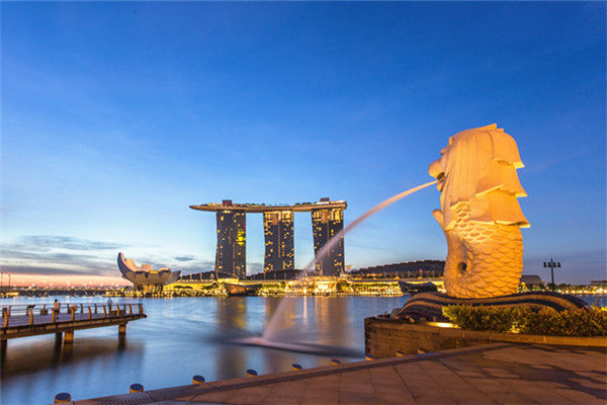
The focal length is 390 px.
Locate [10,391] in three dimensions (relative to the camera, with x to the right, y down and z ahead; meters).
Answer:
(-10.84, 6.98, 14.50)

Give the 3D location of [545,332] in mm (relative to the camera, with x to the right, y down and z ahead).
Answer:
(6761, 3627, 10930)

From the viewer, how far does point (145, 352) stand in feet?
74.8

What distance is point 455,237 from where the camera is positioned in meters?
16.3

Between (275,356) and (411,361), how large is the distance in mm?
13621

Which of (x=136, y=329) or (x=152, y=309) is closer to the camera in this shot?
(x=136, y=329)

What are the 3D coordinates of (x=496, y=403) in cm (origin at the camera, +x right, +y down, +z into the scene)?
(260, 271, 529)

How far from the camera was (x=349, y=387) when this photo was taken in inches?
236

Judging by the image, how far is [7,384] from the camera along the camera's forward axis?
1525 cm

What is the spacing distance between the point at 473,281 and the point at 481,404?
10408 mm

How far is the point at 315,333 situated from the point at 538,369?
2398 cm

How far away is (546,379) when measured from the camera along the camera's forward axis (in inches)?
260

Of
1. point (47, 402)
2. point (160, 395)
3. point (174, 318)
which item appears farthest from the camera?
point (174, 318)

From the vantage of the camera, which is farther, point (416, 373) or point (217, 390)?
point (416, 373)

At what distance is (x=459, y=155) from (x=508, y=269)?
16.1 feet

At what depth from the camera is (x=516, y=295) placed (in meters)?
14.1

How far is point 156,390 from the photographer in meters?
5.94

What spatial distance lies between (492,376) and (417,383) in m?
1.55

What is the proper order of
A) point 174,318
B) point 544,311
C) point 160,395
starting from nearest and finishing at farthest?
point 160,395 → point 544,311 → point 174,318

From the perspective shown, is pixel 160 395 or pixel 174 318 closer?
pixel 160 395

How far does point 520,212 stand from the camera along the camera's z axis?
50.5 feet

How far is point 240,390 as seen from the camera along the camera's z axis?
5805 millimetres

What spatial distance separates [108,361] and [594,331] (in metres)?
20.3
